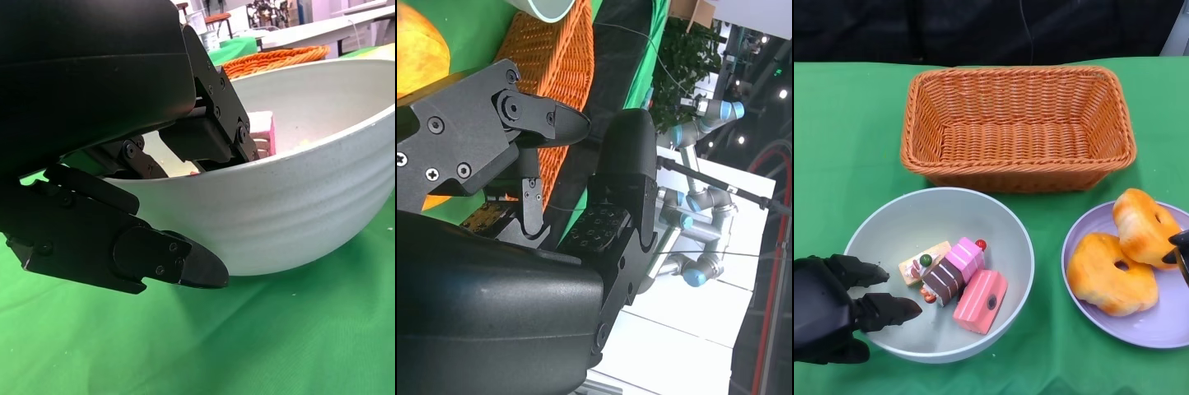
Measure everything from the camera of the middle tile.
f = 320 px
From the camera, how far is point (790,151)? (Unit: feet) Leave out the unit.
16.4

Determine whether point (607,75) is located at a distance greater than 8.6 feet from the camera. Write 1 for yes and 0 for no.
0

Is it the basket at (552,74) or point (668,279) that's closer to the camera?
basket at (552,74)

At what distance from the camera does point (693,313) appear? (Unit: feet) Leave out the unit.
6.9

